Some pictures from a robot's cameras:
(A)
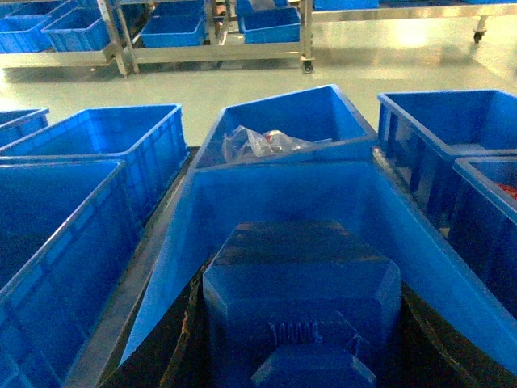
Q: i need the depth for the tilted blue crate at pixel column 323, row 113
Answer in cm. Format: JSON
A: {"estimate_cm": 97.4}
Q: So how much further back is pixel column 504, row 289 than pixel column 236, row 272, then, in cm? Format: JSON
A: {"estimate_cm": 37.5}
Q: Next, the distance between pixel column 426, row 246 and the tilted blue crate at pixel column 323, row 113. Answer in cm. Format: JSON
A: {"estimate_cm": 67.2}
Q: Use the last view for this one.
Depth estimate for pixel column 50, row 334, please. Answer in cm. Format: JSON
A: {"estimate_cm": 39.1}
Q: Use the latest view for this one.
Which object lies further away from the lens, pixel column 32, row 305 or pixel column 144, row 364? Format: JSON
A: {"estimate": "pixel column 32, row 305"}
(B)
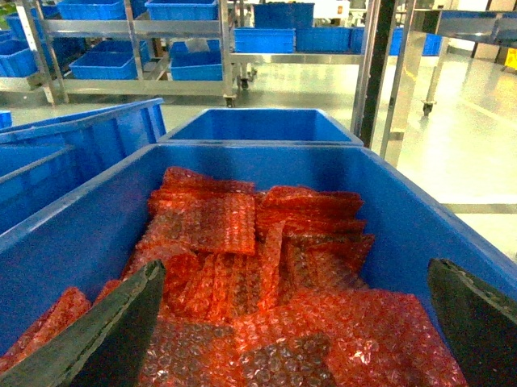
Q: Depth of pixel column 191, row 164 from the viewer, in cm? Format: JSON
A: {"estimate_cm": 52.6}
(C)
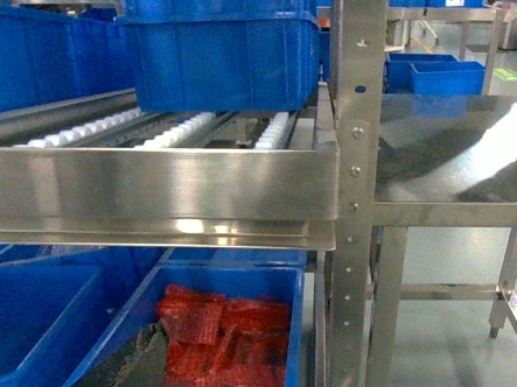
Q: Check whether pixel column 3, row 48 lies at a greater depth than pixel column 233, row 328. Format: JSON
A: {"estimate": false}
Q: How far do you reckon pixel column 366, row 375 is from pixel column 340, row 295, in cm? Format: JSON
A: {"estimate_cm": 23.5}
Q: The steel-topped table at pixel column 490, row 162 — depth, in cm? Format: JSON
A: {"estimate_cm": 76.5}
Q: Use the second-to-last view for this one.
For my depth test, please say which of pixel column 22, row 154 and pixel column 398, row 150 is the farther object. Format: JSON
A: {"estimate": "pixel column 398, row 150"}
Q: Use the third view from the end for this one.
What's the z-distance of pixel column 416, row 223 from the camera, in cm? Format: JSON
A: {"estimate_cm": 40.6}
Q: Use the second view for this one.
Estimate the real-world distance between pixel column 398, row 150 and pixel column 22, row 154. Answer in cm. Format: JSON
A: {"estimate_cm": 79.4}
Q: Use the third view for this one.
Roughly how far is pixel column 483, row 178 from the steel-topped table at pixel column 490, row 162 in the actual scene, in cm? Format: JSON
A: {"estimate_cm": 7.5}
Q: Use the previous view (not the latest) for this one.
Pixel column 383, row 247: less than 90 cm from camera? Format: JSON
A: {"estimate": true}
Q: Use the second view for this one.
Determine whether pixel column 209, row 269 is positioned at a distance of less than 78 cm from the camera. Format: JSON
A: {"estimate": true}
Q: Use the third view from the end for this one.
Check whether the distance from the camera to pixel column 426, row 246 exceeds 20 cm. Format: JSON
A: {"estimate": true}
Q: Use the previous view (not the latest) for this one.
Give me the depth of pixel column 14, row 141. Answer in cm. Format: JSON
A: {"estimate_cm": 55.6}
